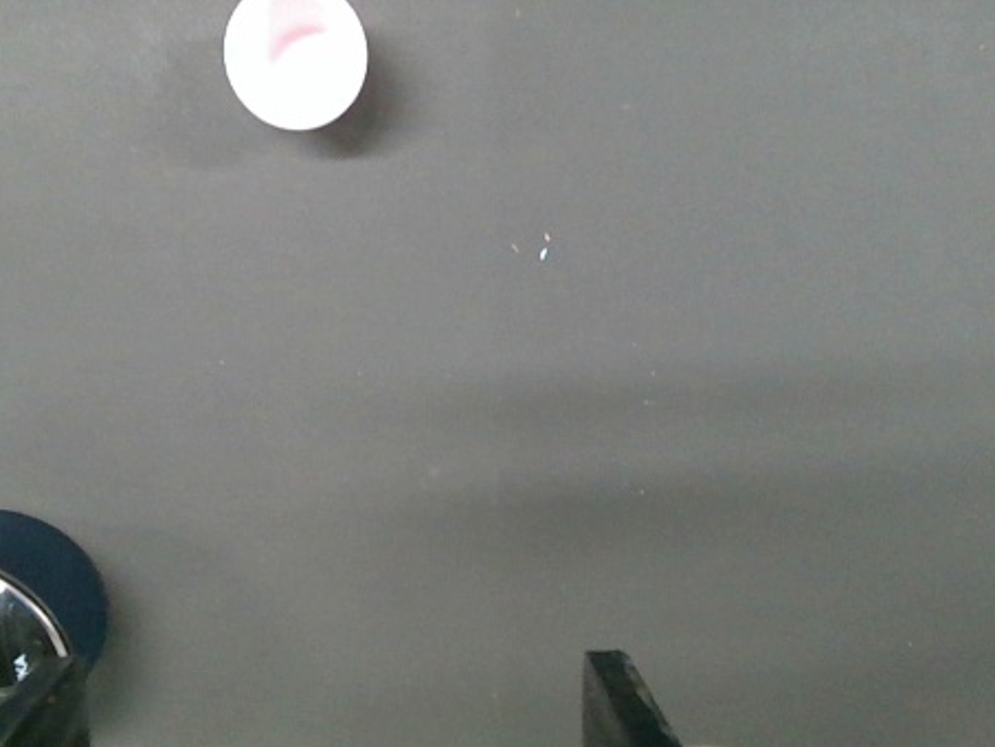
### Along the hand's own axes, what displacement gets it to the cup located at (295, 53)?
49 millimeters left / 233 millimeters up / 373 millimeters forward

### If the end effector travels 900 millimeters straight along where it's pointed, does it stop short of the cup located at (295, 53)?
No

